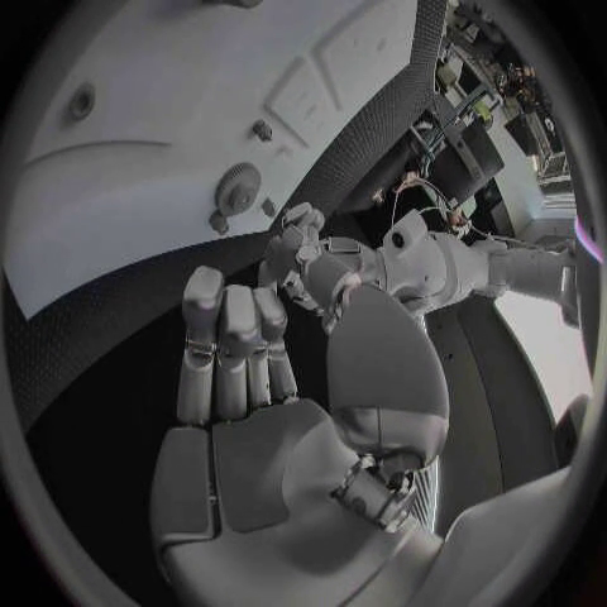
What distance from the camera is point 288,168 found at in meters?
0.226

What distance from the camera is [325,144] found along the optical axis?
23.3cm

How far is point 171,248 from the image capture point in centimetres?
16.4

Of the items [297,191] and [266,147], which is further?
[297,191]

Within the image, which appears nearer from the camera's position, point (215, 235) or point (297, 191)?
point (215, 235)

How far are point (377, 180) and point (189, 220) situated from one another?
1.366m

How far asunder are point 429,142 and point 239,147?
4.179 ft

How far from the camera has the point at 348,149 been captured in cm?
30.2

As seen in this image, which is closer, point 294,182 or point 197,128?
point 197,128

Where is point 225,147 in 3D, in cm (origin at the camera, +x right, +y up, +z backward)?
(-6.7, 11.6, -12.5)

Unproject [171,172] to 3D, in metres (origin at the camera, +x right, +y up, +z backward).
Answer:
(-0.104, 0.086, -0.101)

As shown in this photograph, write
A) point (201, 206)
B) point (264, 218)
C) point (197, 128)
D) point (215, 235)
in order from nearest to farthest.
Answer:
point (197, 128), point (201, 206), point (215, 235), point (264, 218)

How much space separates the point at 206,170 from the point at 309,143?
148 mm

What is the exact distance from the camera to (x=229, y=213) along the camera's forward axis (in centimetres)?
18.7

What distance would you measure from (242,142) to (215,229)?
0.292ft

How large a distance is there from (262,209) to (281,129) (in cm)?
12.7

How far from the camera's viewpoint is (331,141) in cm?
23.3

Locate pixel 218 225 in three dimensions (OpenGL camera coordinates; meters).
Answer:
(-0.096, 0.075, -0.184)

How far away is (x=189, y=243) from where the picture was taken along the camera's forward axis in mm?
186

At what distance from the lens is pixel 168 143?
0.081 metres

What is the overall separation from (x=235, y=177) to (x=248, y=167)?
18mm

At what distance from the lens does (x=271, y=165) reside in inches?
7.60

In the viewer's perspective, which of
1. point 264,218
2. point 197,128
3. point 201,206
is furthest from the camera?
point 264,218
